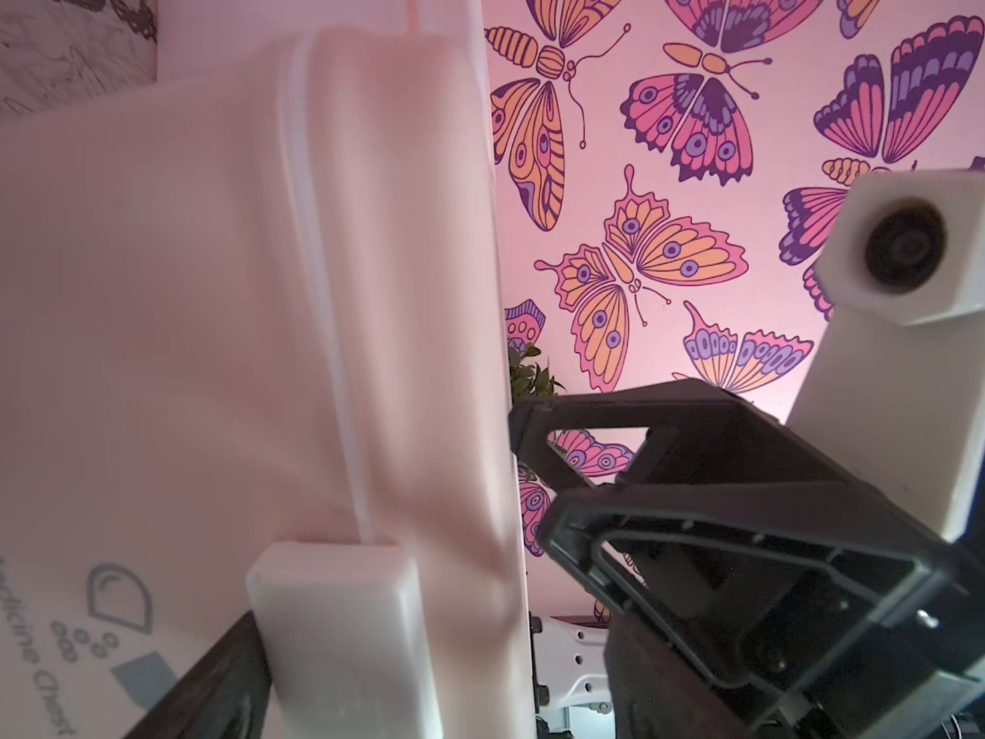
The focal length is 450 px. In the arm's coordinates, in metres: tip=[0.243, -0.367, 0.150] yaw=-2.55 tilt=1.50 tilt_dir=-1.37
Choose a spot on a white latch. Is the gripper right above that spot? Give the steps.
White latch: at (346, 658)
Spot straight below the gripper: (116, 654)
Error right in the image ≈ -0.015 m, after correcting for the viewing angle (in raw pixels, the point is right of the landing spot)
Error up in the image ≈ -0.006 m
Image right, in the arm's axes = (cos(yaw), sin(yaw)) = (cos(-2.55), sin(-2.55)) = (-0.830, -0.558)
Image up, in the arm's axes = (-sin(yaw), cos(yaw)) = (0.558, -0.830)
Move = error right × image right + error up × image up = -0.015 × (-0.830, -0.558) + (-0.006) × (0.558, -0.830) = (0.009, 0.013) m
Target = tip + move = (0.243, -0.367) + (0.009, 0.013) = (0.252, -0.354) m
Distance to move = √(0.009² + 0.013²) = 0.016 m
Lined up (within 0.02 m)? 0.016 < 0.02, so yes
